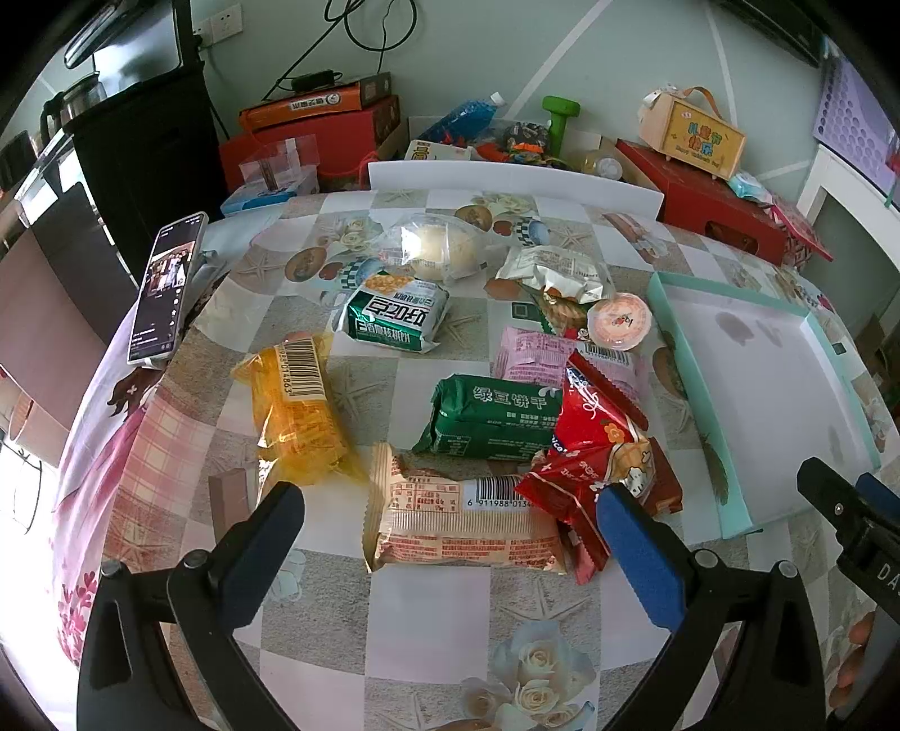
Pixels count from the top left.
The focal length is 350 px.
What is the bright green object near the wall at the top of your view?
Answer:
A small dumbbell
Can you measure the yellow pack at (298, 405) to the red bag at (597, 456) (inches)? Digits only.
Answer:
5.5
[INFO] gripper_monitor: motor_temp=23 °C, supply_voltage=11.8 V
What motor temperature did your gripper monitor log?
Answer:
23 °C
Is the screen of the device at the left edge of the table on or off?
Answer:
It's on
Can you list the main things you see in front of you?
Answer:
I see several wrapped snack packs, a white tray with a teal rim, a phone, a patterned tablecloth, and boxes, a bottle and a green dumbbell at the back.
